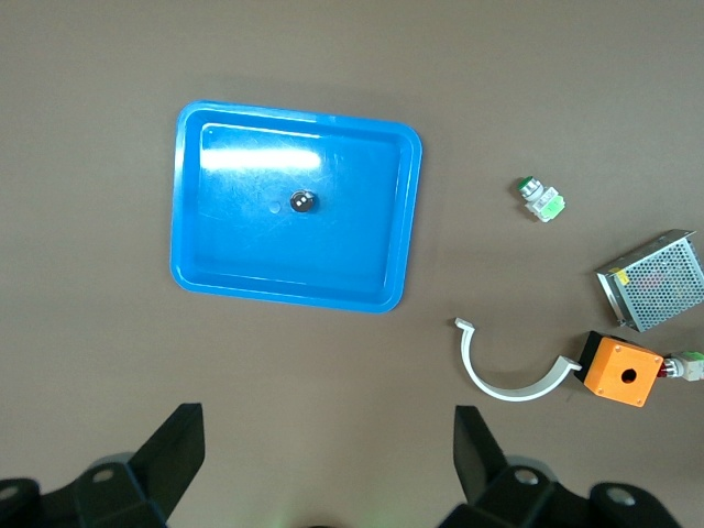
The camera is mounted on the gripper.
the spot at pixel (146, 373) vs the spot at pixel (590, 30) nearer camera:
the spot at pixel (590, 30)
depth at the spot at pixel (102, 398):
0.668 m
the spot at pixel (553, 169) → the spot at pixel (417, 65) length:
0.240 m
